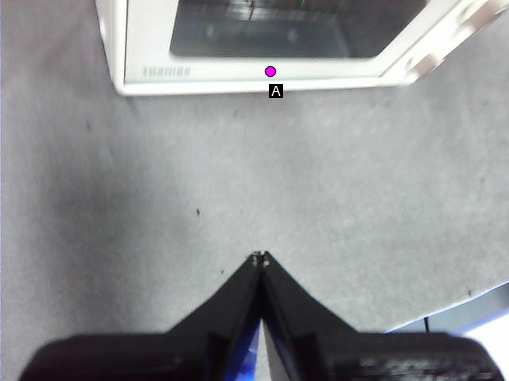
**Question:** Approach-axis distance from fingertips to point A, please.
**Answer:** 268 millimeters.

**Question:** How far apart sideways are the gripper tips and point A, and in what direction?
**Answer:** Right by 9 millimeters.

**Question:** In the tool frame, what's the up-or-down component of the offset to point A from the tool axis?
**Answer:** Up by 57 millimeters.

